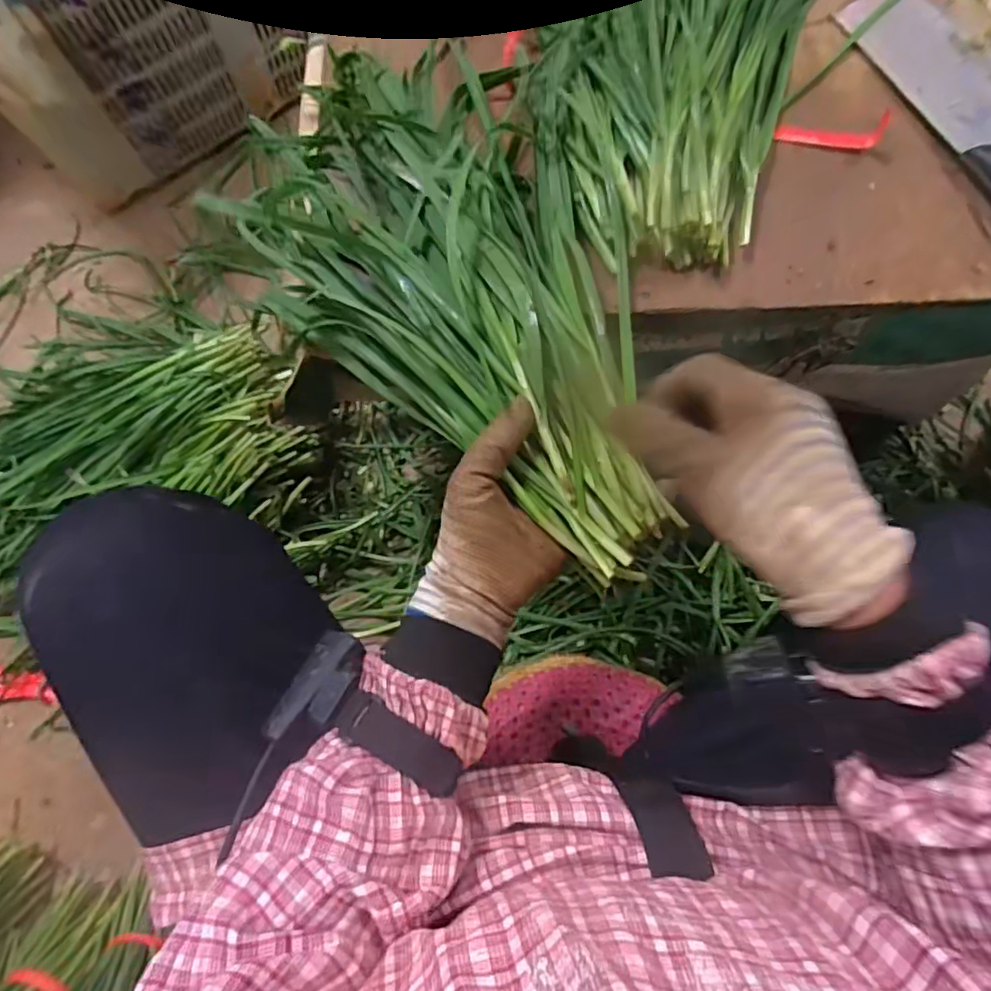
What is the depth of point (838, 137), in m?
0.424
